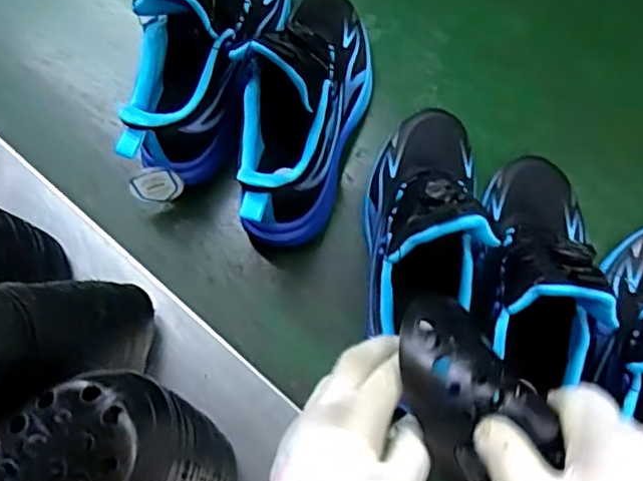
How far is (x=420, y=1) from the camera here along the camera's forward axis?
643 mm

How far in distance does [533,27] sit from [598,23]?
86 mm

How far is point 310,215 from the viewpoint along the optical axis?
0.532 meters

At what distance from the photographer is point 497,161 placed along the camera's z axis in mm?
562

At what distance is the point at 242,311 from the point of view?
551mm

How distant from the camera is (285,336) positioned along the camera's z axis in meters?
0.556

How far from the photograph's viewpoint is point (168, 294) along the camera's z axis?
53.0cm

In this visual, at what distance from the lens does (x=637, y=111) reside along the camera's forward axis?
61.0cm

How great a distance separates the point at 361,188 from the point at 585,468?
356mm

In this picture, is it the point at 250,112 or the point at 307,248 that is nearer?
the point at 250,112

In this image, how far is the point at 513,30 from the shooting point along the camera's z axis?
614 mm

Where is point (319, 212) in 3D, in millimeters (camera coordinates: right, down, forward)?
(-2, -25, 540)

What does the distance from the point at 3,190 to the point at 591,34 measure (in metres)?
0.619

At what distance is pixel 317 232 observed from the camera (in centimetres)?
55.4

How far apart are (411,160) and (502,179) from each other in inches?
3.07

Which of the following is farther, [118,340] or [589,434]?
[118,340]

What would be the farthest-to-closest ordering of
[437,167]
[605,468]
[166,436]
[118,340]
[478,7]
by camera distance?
1. [478,7]
2. [437,167]
3. [118,340]
4. [166,436]
5. [605,468]

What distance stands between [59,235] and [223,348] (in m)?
0.193

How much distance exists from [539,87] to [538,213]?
0.500ft

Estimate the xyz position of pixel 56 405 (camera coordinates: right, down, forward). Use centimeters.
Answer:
(-13.0, 8.1, 30.3)

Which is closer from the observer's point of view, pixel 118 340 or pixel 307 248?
pixel 118 340

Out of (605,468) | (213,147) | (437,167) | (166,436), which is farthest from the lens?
(213,147)

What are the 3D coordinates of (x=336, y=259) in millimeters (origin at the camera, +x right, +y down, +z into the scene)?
(14, 17, 571)
